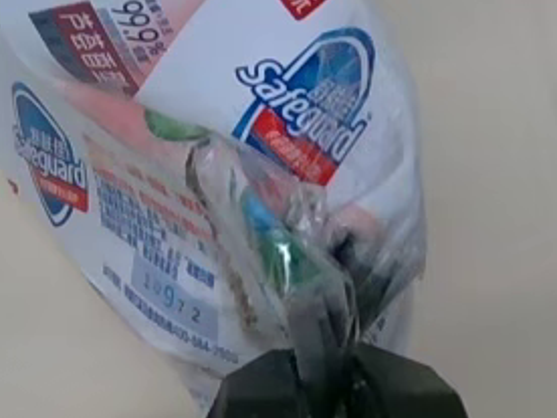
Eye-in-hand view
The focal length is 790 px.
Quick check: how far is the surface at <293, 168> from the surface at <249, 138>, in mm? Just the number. 8
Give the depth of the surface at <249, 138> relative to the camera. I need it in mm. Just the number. 110
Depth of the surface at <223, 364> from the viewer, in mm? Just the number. 121
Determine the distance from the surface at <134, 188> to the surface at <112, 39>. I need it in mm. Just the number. 23
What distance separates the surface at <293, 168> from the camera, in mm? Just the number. 108
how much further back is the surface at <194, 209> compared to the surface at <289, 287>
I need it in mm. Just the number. 21
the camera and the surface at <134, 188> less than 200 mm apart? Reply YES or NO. YES
